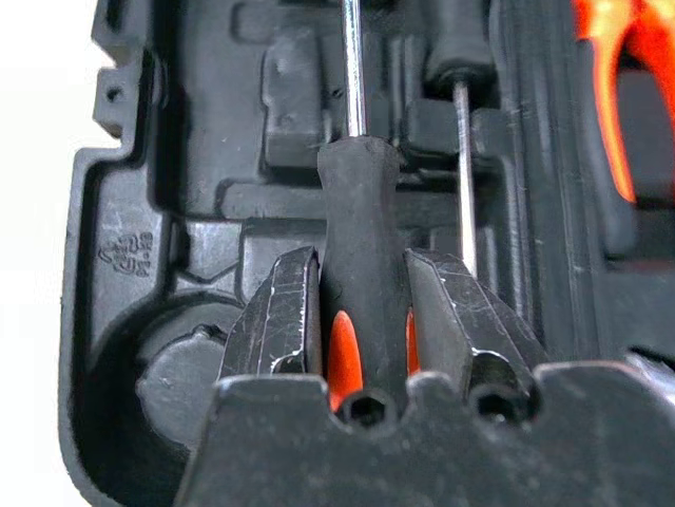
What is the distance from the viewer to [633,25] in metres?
0.15

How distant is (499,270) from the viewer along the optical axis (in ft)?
0.43

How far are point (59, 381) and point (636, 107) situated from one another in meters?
0.20

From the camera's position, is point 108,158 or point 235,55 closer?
point 108,158

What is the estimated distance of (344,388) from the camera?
8.3 centimetres

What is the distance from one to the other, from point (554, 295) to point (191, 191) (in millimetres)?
122

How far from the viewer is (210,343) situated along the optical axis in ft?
0.41

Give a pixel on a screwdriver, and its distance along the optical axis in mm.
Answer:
(359, 243), 93 mm

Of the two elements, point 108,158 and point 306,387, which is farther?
point 108,158

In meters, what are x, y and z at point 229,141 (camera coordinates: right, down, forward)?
(-0.036, -0.040, 0.150)

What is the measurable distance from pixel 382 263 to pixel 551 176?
7.6 centimetres

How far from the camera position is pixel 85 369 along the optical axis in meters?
0.12

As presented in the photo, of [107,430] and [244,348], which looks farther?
[107,430]

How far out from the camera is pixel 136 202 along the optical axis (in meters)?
0.13

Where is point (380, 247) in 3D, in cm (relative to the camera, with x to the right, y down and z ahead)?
(1.1, -0.1, 9.2)

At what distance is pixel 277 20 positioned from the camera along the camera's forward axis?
157mm

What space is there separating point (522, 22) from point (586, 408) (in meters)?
0.14

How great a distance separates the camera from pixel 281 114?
0.14 m
